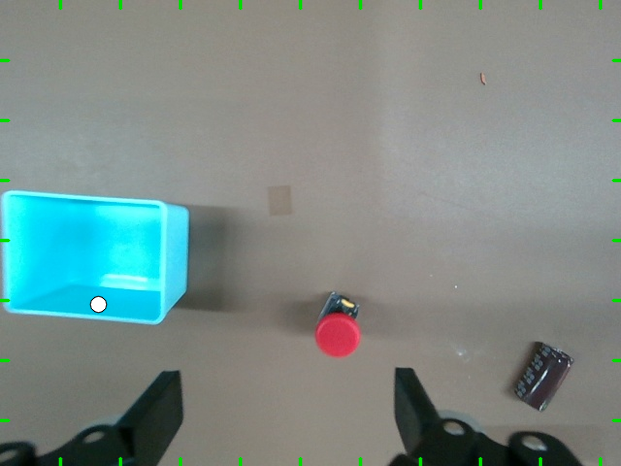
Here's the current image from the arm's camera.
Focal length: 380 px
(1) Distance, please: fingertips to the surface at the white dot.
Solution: 0.277 m
